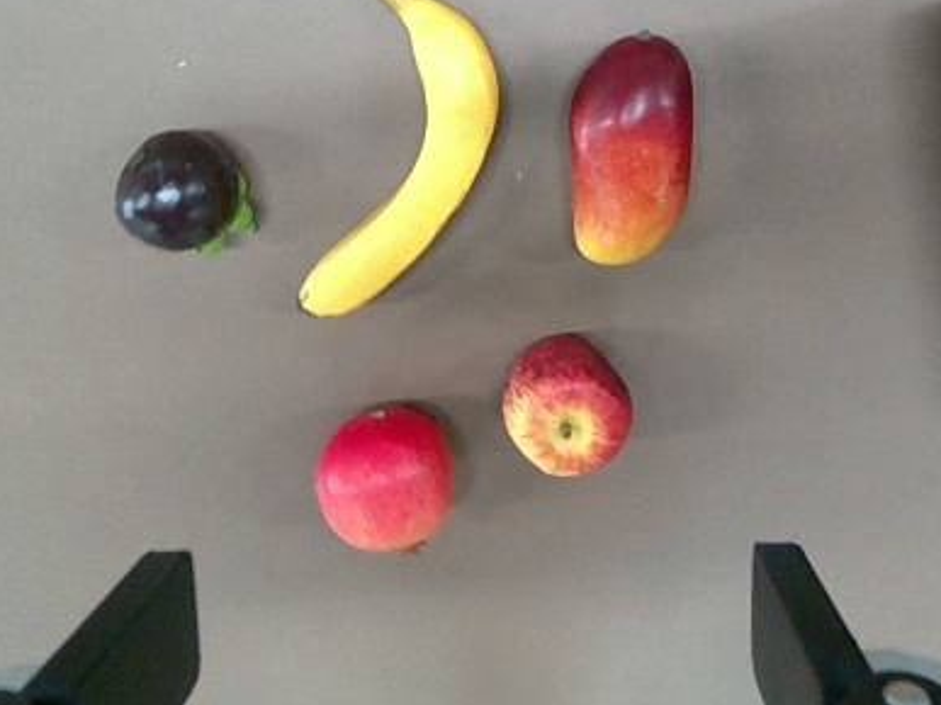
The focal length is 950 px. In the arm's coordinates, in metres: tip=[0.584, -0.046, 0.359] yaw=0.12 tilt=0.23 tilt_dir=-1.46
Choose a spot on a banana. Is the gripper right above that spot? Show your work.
Banana: at (453, 57)
Where the gripper would land: (520, 117)
Error right in the image ≈ -0.032 m
Error up in the image ≈ 0.039 m
Image right, in the arm's axes = (cos(yaw), sin(yaw)) = (cos(0.12), sin(0.12)) = (0.993, 0.120)
Image up, in the arm's axes = (-sin(yaw), cos(yaw)) = (-0.120, 0.993)
Move = error right × image right + error up × image up = -0.032 × (0.993, 0.120) + 0.039 × (-0.120, 0.993) = (-0.036, 0.035) m
New position = tip + move = (0.584, -0.046) + (-0.036, 0.035) = (0.548, -0.011) m
Distance to move = √((-0.036)² + 0.035²) = 0.050 m
Lined up (within 0.02 m)? 0.050 ≥ 0.02, so no
